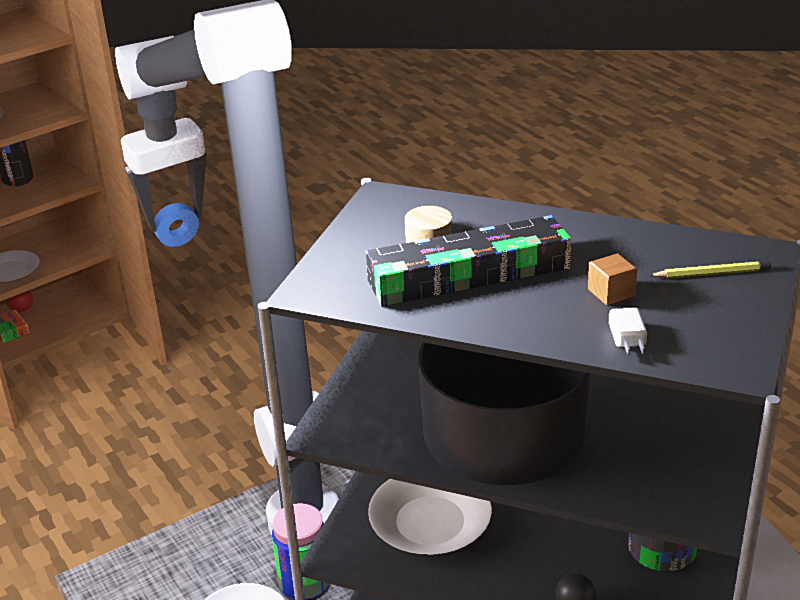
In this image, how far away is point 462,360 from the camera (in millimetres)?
1276

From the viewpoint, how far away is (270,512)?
1622 mm

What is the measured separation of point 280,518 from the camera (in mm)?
1501

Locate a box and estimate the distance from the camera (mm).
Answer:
(467, 260), 1122 mm

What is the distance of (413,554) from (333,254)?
365 millimetres

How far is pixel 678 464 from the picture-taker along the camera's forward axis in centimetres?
118.5

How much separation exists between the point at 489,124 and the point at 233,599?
9.147 ft

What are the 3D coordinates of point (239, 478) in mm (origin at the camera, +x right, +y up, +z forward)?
(-354, -393, 2652)

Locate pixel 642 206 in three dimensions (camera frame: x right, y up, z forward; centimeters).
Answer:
(72.2, 27.8, 358.1)

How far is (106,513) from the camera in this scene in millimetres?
2576

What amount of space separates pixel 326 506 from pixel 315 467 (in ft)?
0.260

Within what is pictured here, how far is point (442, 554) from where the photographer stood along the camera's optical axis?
1338mm

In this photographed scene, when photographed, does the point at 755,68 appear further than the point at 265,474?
Yes

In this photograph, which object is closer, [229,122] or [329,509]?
[229,122]

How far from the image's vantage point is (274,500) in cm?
164.1

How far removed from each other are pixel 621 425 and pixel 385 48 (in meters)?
3.634

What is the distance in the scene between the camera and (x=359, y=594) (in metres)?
1.527
